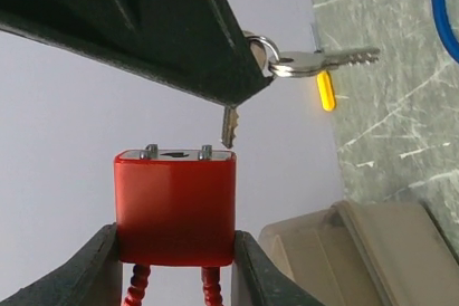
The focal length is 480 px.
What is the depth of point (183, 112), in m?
0.732
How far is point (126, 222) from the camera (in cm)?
13.1
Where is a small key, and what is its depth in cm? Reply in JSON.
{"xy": [299, 63], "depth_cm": 13.1}
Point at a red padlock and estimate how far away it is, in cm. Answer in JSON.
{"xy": [174, 184], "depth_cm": 12.9}
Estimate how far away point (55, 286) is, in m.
0.095
